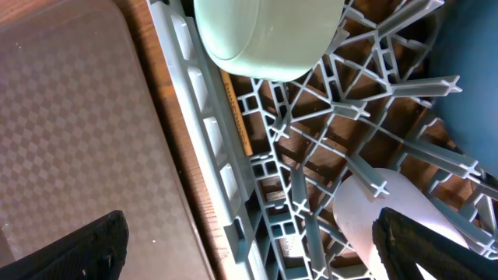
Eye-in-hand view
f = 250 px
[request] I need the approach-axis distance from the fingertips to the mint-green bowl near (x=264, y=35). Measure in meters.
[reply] The mint-green bowl near (x=264, y=35) is 0.086 meters ahead.
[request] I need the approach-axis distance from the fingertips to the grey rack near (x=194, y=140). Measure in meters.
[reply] The grey rack near (x=194, y=140) is 0.085 meters ahead.
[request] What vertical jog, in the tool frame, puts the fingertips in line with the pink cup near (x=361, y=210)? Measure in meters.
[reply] It's 0.055 meters down.
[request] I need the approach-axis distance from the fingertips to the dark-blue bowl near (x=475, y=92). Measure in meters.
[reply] The dark-blue bowl near (x=475, y=92) is 0.082 meters ahead.
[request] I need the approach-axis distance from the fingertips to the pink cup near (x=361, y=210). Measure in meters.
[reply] The pink cup near (x=361, y=210) is 0.077 meters ahead.
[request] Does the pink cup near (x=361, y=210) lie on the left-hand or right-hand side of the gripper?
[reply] For the pink cup near (x=361, y=210), it's right.
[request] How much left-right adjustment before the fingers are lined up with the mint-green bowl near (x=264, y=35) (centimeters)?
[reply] Estimate: 1.0 centimeters right.
